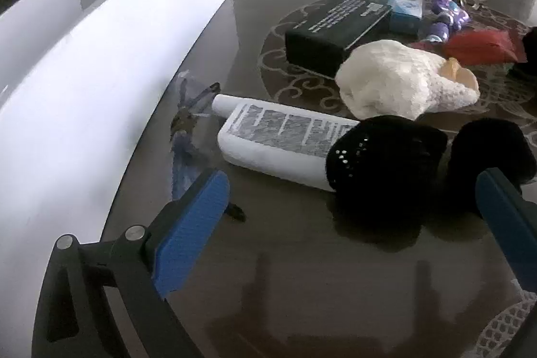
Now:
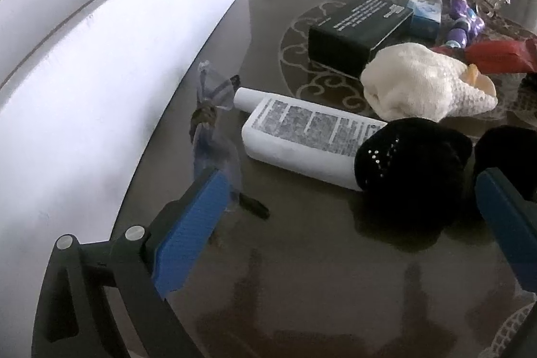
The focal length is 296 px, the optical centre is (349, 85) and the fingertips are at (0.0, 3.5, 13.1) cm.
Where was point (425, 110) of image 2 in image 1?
[399, 107]
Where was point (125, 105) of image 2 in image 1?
[109, 118]
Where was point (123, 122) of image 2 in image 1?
[108, 134]
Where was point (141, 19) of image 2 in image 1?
[123, 34]
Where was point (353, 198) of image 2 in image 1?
[329, 199]
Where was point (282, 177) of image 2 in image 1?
[259, 180]
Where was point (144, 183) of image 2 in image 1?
[130, 192]
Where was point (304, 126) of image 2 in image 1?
[278, 129]
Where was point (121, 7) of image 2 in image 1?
[103, 21]
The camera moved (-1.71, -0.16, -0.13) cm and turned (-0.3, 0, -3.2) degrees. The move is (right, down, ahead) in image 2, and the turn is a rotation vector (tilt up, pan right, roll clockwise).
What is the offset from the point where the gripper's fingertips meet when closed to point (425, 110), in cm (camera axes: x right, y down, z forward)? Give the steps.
In image 1: (399, 107)
Lens distortion: small
With the camera's turn undone = (399, 107) rotated by (0.3, 0, 3.2) degrees = (398, 108)
Shift in x = 398 - 425 = -27 px
Pixels from centre = 398 - 349 = 49 px
Depth = (focal length × move right - pixels from centre × move ahead) / shift = (296 × (-1.71) - 49 × (-0.13)) / (-27) = (-506.16 - (-6.37)) / (-27) = -499.79 / (-27) = 18.5 cm
Right of the camera ≈ 4.9 cm
Down from the camera ≈ 1.6 cm
From the fingertips = (right, down, depth) - fingertips = (4.9, 1.6, 18.5) - (0.0, 3.5, 13.1) = (4.9, -1.9, 5.4) cm
If I closed now, would that point be between the fingertips? no
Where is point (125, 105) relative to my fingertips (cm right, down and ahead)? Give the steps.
In image 1: (109, 118)
Lens distortion: too large to triangulate
Estimated depth ≈ 15.1 cm
Right of the camera ≈ -14.5 cm
Down from the camera ≈ 1.3 cm
From the fingertips = (right, down, depth) - fingertips = (-14.5, 1.3, 15.1) - (0.0, 3.5, 13.1) = (-14.5, -2.2, 2.0) cm
If I closed now, would that point be between the fingertips? no
